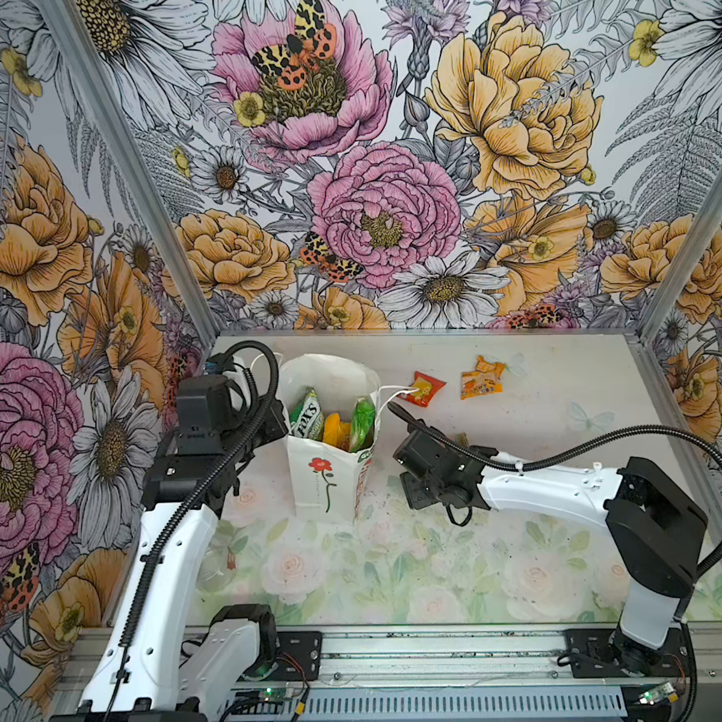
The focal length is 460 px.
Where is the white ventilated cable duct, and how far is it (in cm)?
(604, 700), 72.2 cm
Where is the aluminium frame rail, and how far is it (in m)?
(388, 654), 0.768 m
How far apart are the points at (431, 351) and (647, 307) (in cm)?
59.2
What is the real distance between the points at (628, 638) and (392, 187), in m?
0.901
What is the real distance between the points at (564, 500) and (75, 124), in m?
0.952
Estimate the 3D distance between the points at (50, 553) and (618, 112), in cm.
123.4
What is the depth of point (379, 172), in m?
0.933
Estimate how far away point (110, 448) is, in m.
0.852
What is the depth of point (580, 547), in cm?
87.5
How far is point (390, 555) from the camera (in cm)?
86.0
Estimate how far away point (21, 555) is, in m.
0.657
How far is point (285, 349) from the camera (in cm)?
120.1
